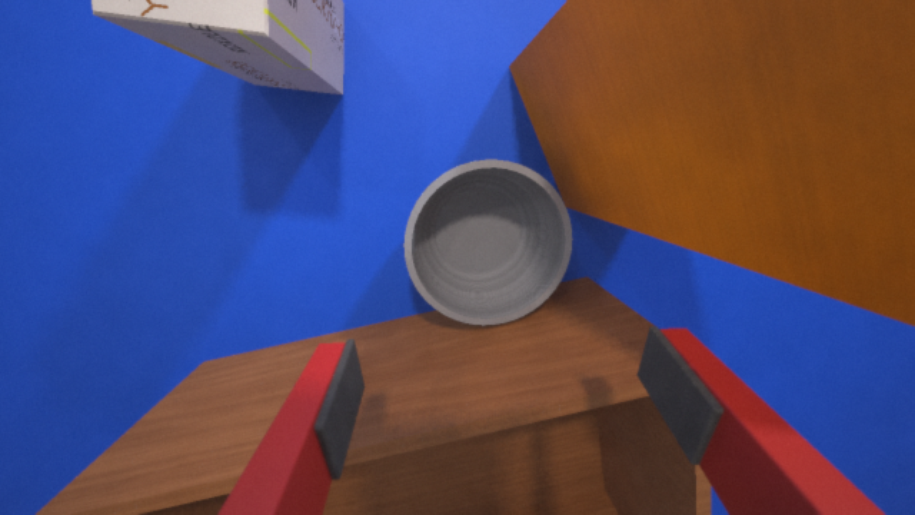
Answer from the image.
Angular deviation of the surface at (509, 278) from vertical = 28 degrees
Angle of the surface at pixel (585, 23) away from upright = 0 degrees
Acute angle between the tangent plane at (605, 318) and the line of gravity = 0 degrees
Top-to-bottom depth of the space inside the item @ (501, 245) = 0.042 m
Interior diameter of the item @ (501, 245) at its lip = 0.080 m
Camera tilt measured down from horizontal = 74 degrees
